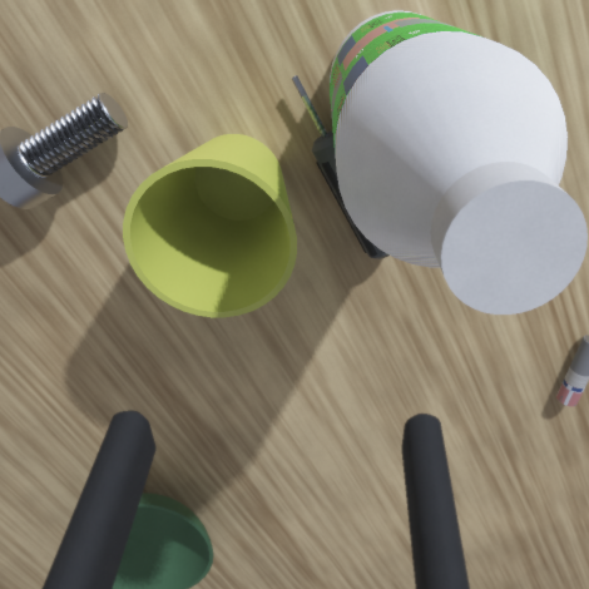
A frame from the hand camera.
### Does the TCP fall short of the bolt @ (x=46, y=152) after 80 mm along its heading? Yes or no?
yes

### Nearer to the end effector: the bottle @ (x=443, y=132) or the cup @ (x=213, y=228)?
the bottle

### how much do we shift the wrist sideways to center the fingers on the bolt @ (x=46, y=152)
A rough figure will do.
left by 133 mm

### how far to the battery @ (x=580, y=370) from the fingertips
A rough figure will do.
322 mm

### How far should I advance the hand so its fingertips are level with the bowl @ (x=163, y=550)? A rough figure will do.
176 mm

